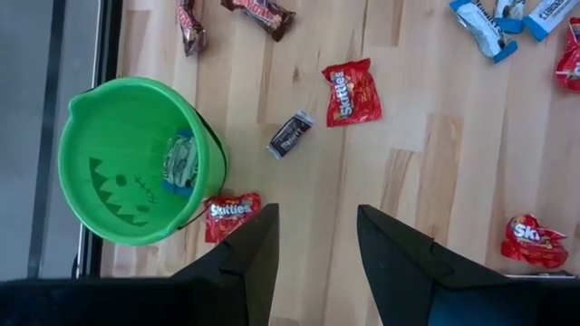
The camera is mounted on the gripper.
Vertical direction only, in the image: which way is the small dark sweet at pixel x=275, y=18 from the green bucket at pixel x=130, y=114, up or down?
up
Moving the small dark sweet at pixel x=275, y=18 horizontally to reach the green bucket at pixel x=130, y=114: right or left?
left
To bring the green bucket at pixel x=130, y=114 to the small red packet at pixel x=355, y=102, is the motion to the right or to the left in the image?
right
